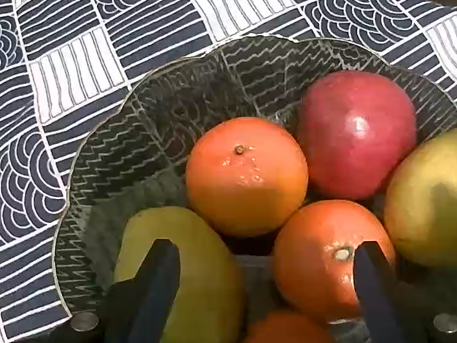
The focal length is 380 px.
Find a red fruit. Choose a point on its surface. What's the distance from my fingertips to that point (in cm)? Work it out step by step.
Where the fingertips would meet: pixel (262, 247), depth ≈ 13.1 cm
Red fruit: pixel (354, 117), depth ≈ 18.9 cm
Forward = object depth - fingertip depth = 18.9 - 13.1 = 5.8 cm
Right of the fingertips ≈ 4.6 cm
Down from the fingertips ≈ -5.0 cm
Straight-line distance = √(forward² + right² + down²) = √(5.8² + 4.6² + (-5.0)²) = 8.9 cm
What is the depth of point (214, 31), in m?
0.284
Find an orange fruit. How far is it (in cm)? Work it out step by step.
Position in the image: (247, 168)
Opposite edges: (203, 135), (288, 216)
Size in pixels = √((288 - 203)² + (216 - 135)²) = 117 px
Physical size ≈ 6.2 cm
Depth = focal length × physical size / size in pixels = 380 × 6.2 / 117 = 20.1 cm
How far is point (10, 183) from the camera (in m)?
0.224
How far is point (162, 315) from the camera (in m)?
0.095
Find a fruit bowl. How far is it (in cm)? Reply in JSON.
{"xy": [129, 168], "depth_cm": 23.9}
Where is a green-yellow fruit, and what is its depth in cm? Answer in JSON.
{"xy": [441, 218], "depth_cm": 15.6}
